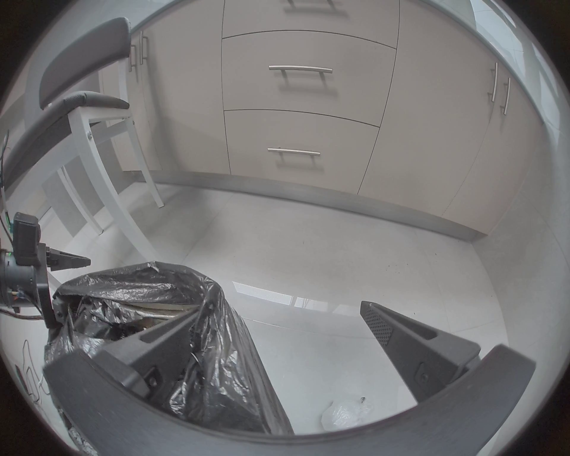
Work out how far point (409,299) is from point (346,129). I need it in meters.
About 0.499 meters apart.
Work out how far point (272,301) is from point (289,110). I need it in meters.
About 0.489 meters apart.
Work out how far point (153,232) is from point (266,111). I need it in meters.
About 0.554 meters apart.
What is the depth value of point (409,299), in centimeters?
Estimated at 33.4 centimeters.
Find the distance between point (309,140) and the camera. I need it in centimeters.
It's roughly 40.0 centimeters from the lens.
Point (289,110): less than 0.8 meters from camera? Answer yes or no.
Yes.
